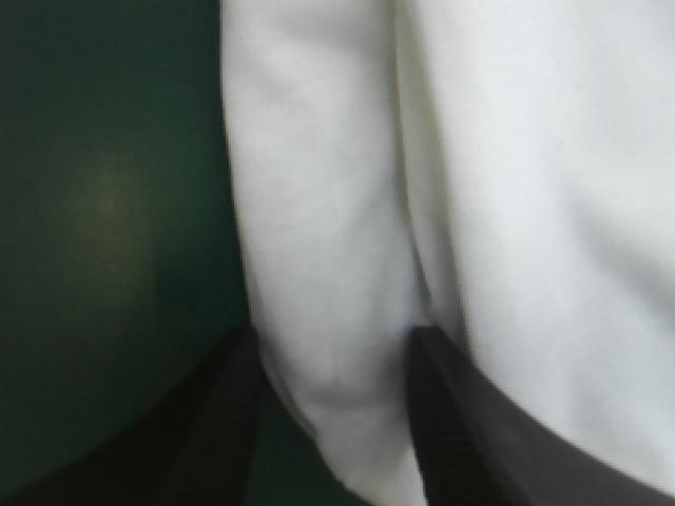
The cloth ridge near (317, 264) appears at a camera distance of 11 centimetres.
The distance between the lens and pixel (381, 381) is 12 centimetres.
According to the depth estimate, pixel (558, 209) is 10 centimetres from the camera.
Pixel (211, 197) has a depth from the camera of 11 centimetres.
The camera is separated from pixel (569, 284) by 11 centimetres.
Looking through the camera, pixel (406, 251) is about 11 centimetres away.
